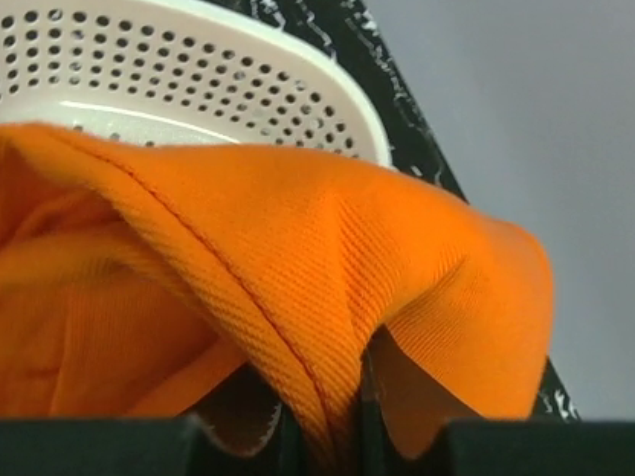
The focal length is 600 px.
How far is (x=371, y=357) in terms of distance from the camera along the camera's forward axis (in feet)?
0.344

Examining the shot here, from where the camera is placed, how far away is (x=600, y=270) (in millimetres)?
442

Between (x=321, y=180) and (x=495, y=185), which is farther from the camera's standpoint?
(x=495, y=185)

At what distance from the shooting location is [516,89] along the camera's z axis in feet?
1.498

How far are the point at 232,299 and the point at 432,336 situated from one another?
6.7 cm

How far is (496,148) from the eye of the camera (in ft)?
1.592

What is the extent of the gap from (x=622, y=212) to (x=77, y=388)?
39.4 cm

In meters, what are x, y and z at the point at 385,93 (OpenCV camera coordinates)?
(0.057, -0.120, 0.495)

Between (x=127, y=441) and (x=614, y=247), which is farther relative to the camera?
(x=614, y=247)

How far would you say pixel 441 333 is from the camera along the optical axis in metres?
0.144

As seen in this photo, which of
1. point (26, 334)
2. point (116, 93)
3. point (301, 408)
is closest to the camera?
point (301, 408)

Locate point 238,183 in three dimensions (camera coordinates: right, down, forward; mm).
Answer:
(-14, -10, 111)

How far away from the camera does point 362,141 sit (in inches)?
14.15

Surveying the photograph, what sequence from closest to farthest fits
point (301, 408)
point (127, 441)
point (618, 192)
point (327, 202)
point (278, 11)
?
point (127, 441) < point (301, 408) < point (327, 202) < point (618, 192) < point (278, 11)

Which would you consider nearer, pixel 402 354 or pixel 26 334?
pixel 402 354

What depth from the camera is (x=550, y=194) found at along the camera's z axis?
458 mm

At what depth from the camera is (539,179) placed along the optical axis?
0.462 meters

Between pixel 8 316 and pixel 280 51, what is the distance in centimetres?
25.3

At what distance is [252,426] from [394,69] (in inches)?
18.66

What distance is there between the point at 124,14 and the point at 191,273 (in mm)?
274

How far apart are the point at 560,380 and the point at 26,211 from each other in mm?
447

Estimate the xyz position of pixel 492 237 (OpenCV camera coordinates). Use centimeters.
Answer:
(4.8, 0.0, 16.1)

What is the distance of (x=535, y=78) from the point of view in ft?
1.449
